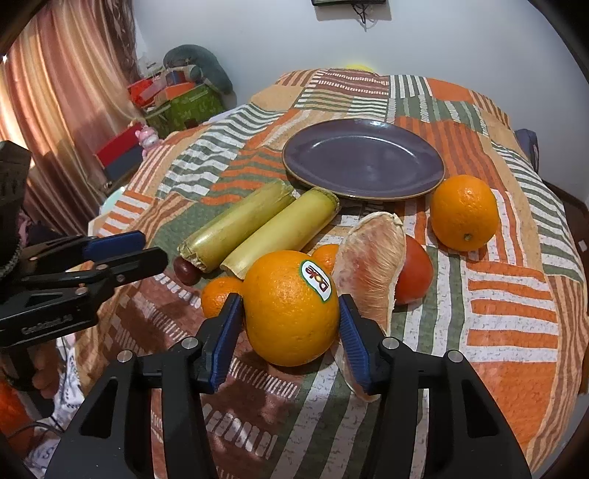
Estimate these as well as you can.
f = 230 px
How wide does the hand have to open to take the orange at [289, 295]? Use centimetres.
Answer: 4.6 cm.
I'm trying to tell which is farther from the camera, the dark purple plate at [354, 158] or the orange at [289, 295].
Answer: The dark purple plate.
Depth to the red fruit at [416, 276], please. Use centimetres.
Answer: 12.1 cm.
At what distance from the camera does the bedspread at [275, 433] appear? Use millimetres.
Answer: 91 mm.
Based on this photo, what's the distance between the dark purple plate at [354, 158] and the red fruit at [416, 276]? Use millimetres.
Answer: 174 mm.
